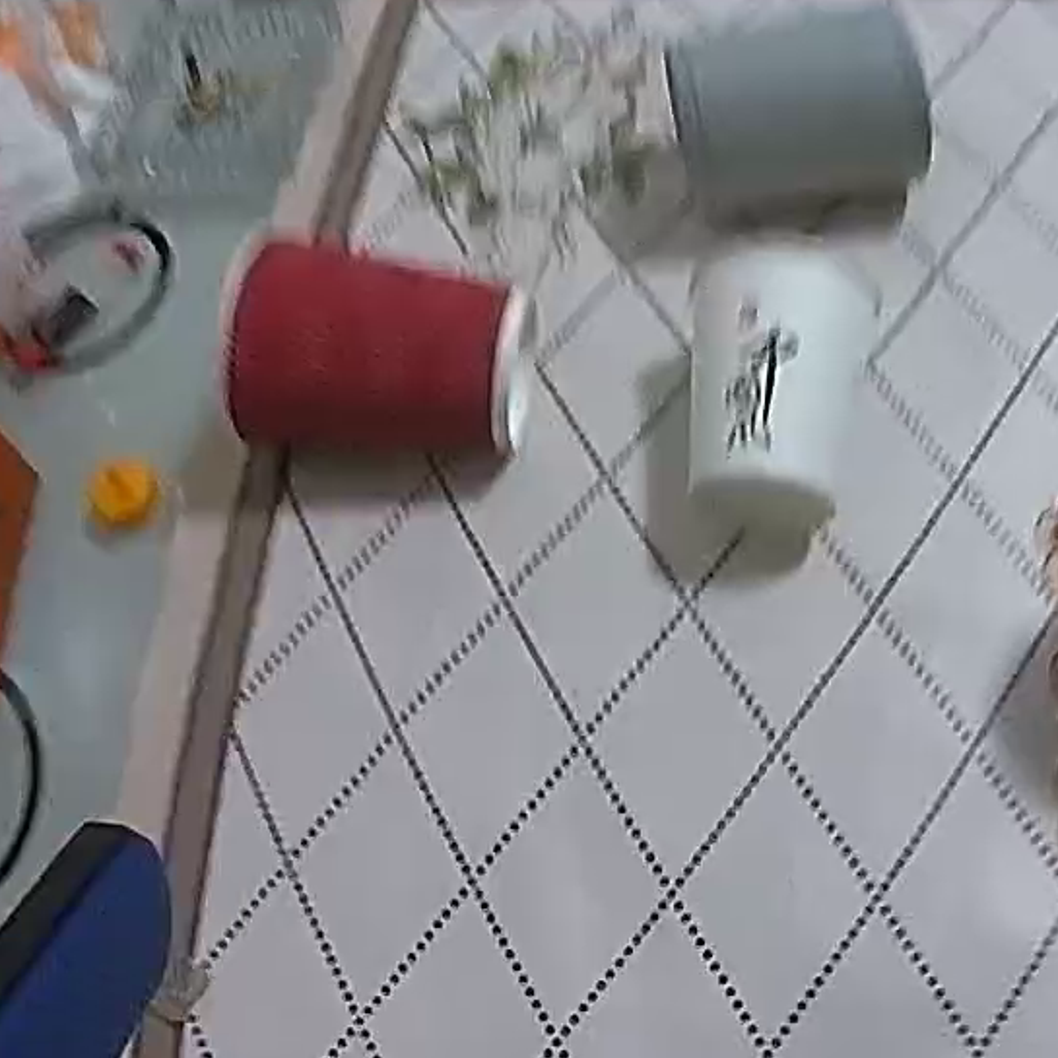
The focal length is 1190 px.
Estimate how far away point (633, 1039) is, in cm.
35.2
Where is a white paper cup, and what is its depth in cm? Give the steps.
Location: (777, 319)
Edges: (735, 525), (796, 244)
Size in the image = √((796 − 735)² + (525 − 244)²) = 288 px
Physical size ≈ 10.3 cm
Distance from the camera = focal length × physical size / size in the image = 1190 × 10.3 / 288 = 42.6 cm
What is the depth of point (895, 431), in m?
0.459
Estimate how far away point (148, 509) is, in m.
0.471
